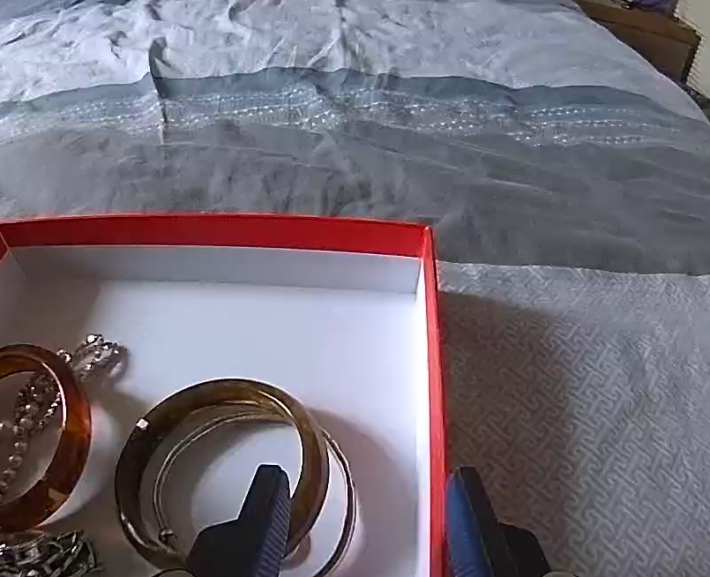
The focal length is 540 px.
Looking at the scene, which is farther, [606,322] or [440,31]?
[440,31]

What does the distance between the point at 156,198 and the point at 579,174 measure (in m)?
0.265

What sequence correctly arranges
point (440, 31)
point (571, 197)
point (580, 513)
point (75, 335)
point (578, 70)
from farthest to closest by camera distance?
point (440, 31), point (578, 70), point (571, 197), point (75, 335), point (580, 513)

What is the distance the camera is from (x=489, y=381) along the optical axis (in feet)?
0.680

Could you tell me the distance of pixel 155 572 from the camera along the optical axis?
6.01 inches

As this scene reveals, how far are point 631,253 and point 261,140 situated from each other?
0.775 feet

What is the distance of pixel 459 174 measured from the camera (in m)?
0.319

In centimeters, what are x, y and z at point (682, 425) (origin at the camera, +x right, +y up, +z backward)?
(13.8, -5.5, -19.4)

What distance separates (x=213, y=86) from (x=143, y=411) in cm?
31.0

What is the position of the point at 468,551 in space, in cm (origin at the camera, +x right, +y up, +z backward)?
(2.0, -4.7, -8.8)

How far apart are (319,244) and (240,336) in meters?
0.049

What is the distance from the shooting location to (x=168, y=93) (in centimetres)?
40.8

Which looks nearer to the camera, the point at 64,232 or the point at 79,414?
the point at 79,414

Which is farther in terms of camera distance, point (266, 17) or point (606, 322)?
point (266, 17)

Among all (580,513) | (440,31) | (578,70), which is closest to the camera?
(580,513)

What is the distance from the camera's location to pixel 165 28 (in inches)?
21.79

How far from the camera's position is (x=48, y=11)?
67.8 centimetres

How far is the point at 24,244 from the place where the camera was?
224 millimetres

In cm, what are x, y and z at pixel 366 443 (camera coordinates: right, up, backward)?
(0.4, -5.5, -18.8)

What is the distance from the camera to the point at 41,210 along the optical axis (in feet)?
0.946

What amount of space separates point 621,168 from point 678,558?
10.85 inches

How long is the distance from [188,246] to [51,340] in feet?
0.247

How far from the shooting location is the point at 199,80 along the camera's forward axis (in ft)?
1.397
